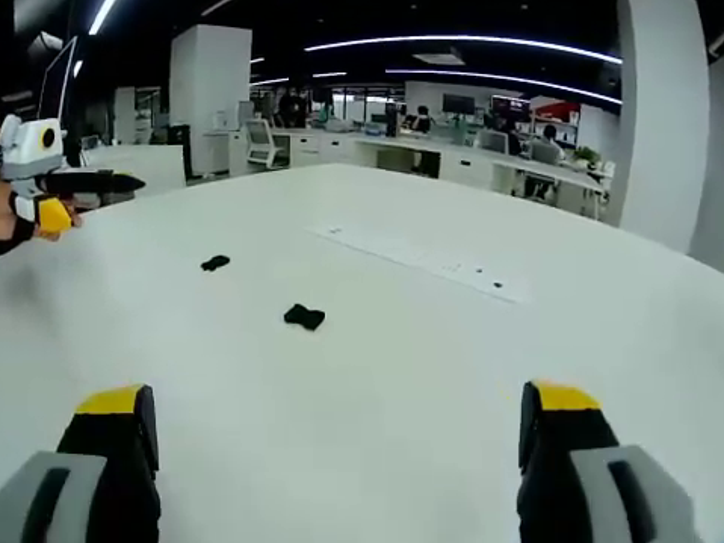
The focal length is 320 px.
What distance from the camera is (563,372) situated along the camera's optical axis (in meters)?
0.203

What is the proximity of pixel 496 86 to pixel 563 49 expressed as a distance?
180.1 centimetres

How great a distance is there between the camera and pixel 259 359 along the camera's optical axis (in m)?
0.206

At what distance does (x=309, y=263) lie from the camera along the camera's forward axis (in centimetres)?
34.3

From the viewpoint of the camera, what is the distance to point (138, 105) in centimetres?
404.1

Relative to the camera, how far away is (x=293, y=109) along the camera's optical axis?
431.3 cm

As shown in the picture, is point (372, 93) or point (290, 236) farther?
point (372, 93)

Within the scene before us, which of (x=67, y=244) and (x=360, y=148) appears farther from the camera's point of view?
(x=360, y=148)

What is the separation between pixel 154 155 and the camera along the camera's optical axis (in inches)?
66.06

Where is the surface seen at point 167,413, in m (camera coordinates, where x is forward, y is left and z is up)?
(0.149, 0.112, -0.086)

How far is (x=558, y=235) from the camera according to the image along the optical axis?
1.671 feet

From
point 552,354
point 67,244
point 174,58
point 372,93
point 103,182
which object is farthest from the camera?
point 372,93

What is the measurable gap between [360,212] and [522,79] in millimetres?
5841

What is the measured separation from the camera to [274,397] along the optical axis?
17.8cm

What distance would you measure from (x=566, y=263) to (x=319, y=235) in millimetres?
354

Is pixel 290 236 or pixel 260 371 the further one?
pixel 290 236

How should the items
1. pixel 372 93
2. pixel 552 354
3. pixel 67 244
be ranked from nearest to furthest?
pixel 552 354 → pixel 67 244 → pixel 372 93

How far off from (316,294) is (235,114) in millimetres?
4409

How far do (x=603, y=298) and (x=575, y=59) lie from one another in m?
5.790

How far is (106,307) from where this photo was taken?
0.226 metres

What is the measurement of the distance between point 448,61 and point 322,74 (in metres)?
2.306

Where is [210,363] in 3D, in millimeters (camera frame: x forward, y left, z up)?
(194, 101, -64)

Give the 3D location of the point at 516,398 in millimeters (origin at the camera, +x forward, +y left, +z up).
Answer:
(184, -104, -85)
